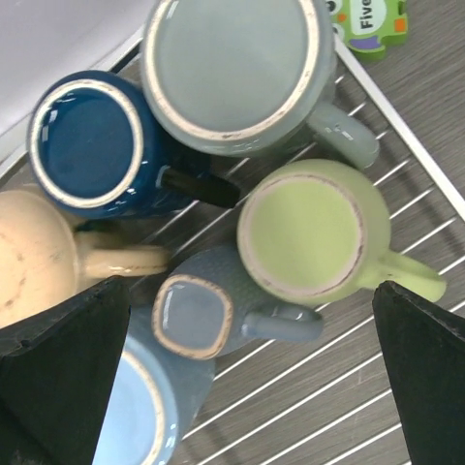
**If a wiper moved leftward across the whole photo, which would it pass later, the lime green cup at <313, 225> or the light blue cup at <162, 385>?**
The light blue cup.

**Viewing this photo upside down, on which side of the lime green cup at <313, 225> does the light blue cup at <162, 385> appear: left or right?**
Right.

